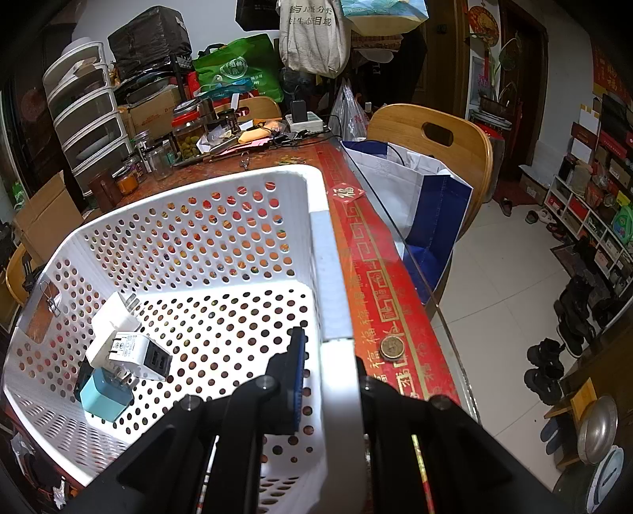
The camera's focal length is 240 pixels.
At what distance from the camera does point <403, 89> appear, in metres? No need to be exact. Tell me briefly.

Seen from the camera, point <403, 89> lies at a depth of 0.88 metres.

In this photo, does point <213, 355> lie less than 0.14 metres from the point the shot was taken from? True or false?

false

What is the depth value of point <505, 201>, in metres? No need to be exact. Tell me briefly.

Point <505, 201> has a depth from the camera of 1.65 metres.

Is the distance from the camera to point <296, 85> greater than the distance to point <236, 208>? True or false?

true

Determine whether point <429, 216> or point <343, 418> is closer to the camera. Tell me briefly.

Of point <429, 216> and point <343, 418>, the shallower in depth is point <343, 418>.

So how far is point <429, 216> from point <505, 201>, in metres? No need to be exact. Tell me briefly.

The distance from point <429, 216> to point <505, 201> is 1.94 metres.

